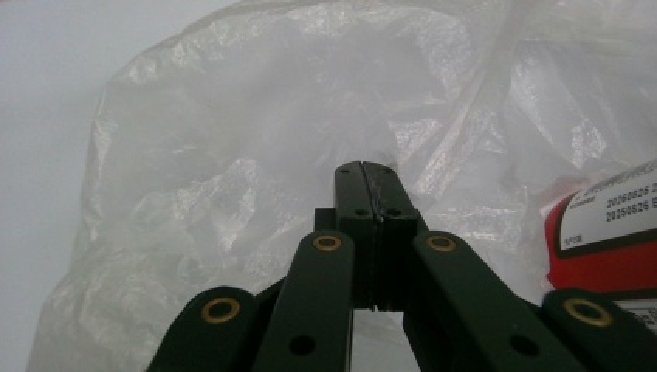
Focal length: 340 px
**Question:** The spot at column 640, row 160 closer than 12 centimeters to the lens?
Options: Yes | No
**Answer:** No

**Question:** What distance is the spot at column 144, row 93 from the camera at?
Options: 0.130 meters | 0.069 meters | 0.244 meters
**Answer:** 0.130 meters

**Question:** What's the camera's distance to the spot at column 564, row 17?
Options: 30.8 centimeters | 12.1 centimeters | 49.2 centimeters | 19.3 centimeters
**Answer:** 19.3 centimeters

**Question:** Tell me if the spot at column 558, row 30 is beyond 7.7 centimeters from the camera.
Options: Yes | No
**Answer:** Yes

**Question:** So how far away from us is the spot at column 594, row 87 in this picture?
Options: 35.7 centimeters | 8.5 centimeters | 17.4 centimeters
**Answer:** 17.4 centimeters

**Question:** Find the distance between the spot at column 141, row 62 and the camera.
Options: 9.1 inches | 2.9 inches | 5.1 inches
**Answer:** 5.1 inches

